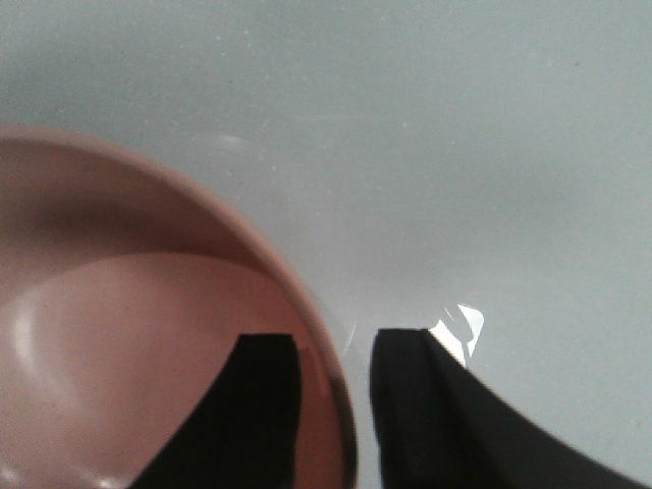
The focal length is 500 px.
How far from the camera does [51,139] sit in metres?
0.16

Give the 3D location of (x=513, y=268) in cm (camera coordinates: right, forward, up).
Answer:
(5.8, 15.3, -1.1)

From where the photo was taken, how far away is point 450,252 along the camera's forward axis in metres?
0.15

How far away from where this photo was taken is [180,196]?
0.438 feet

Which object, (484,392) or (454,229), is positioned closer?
(484,392)

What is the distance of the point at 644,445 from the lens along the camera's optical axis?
16.1cm

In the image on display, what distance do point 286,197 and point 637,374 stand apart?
122mm

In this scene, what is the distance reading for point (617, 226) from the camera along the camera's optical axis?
0.15 meters

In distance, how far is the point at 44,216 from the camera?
0.13 m

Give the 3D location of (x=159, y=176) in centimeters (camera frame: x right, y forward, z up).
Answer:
(-4.4, 13.6, 1.5)

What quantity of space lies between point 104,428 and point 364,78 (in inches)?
5.07

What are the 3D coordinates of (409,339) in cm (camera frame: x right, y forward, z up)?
(2.0, 11.7, -2.5)

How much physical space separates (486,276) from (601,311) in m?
0.04

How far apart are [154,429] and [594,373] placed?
0.445ft

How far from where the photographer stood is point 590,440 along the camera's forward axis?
0.530 feet

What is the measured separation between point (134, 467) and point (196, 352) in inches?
1.52

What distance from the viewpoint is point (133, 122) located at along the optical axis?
154 millimetres

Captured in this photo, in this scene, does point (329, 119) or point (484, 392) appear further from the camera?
point (329, 119)

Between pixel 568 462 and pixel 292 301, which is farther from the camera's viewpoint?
pixel 292 301

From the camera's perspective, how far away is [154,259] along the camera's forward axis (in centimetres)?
14.6

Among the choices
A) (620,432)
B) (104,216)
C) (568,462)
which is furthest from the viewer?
(620,432)

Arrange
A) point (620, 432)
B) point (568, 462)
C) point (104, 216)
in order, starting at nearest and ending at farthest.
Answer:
1. point (568, 462)
2. point (104, 216)
3. point (620, 432)

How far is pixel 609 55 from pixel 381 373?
11.0 centimetres
